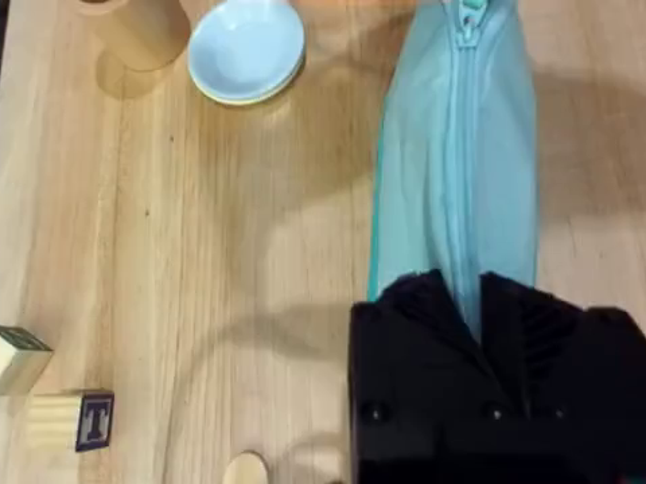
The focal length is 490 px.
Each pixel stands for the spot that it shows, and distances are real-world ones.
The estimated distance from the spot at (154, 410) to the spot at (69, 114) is two hundred fifteen millimetres.
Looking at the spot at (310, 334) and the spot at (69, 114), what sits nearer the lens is the spot at (310, 334).
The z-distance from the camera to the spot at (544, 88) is two hundred ninety-three millimetres.
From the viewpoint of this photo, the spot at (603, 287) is two hundred fifty-six millimetres away.
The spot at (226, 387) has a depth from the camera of two hundred eighty millimetres.
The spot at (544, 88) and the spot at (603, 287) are one hundred twenty-four millimetres apart.
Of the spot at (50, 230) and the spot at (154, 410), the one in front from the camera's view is the spot at (154, 410).
